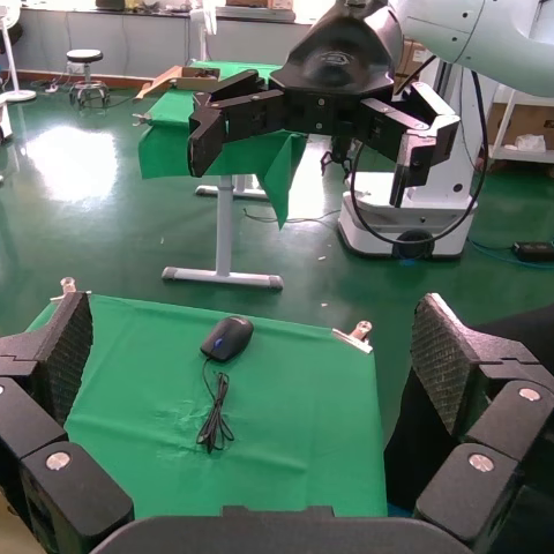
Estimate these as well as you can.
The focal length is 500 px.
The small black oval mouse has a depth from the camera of 82.2 centimeters.
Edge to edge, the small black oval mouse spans 6.1 centimeters.
